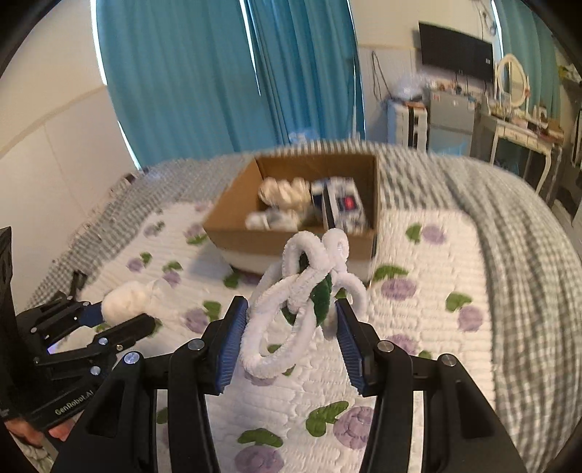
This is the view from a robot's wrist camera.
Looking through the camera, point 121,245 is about 452 millimetres away.
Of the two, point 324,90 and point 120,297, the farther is point 324,90.
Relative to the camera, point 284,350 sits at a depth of 98 millimetres.
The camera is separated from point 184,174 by 667 millimetres.
